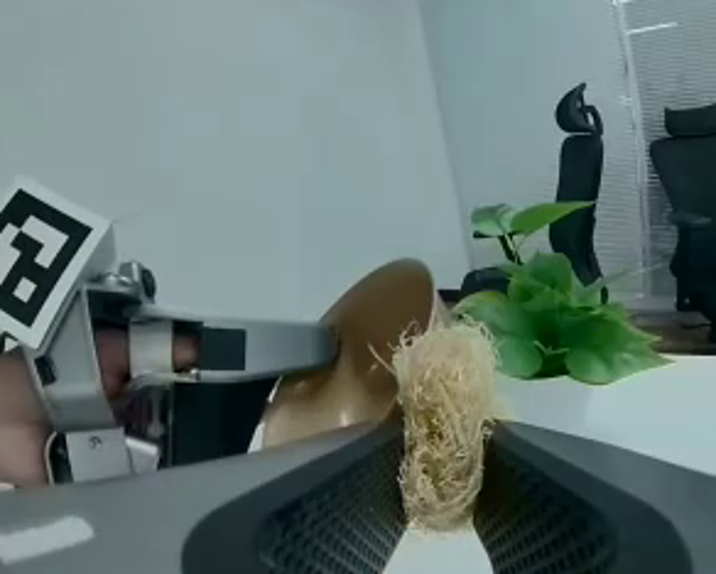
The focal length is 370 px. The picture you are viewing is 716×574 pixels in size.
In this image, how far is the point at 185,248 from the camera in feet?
4.322

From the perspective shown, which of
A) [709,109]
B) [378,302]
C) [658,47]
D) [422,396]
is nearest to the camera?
[422,396]

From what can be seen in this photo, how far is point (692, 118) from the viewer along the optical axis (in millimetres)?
987

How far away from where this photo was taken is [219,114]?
53.45 inches

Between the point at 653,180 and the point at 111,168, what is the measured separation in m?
2.245

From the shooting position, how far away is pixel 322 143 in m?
1.687

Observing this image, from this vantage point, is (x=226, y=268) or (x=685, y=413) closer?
(x=685, y=413)

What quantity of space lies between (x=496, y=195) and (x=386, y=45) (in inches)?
44.18

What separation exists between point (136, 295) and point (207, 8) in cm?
164.3

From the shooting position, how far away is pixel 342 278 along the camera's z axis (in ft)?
5.927

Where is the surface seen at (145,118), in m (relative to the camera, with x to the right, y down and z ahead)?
(-0.757, -0.549, 1.178)

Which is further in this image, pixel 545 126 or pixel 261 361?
pixel 545 126

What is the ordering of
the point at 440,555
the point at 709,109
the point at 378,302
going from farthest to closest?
the point at 709,109, the point at 440,555, the point at 378,302

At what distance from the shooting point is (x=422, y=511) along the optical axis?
3.92 inches

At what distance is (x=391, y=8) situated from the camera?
191.1 cm

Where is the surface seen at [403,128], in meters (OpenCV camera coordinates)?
(0.240, -0.923, 2.039)

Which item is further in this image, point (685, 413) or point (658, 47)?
point (658, 47)

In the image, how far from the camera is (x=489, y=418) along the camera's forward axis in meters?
0.097

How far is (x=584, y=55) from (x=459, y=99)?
0.751 m

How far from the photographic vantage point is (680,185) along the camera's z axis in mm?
1033

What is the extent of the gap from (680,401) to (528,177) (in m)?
1.801

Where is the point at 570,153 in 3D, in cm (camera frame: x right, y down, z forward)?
(81.2, -52.0, 122.1)

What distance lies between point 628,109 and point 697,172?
536mm
